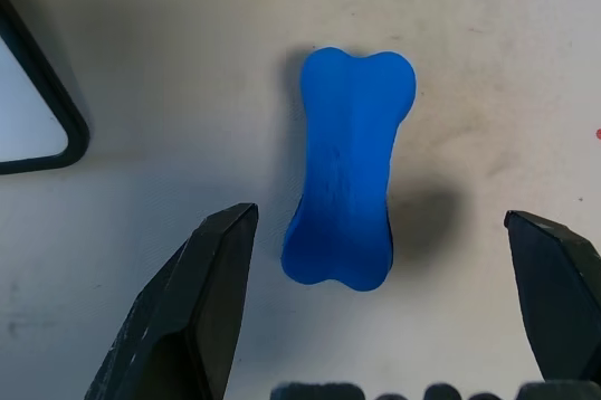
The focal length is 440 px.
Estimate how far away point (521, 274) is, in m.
0.12
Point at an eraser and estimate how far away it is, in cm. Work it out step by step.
Position in the image: (349, 164)
Edges: (337, 280), (361, 56)
Span in the image = √((361 - 337)² + (280 - 56)²) = 225 px
Real span ≈ 6.5 cm
Distance from the camera = focal length · real span / span in the image = 440 · 6.5 / 225 = 12.7 cm
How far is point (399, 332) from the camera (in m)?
0.15
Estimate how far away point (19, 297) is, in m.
0.14
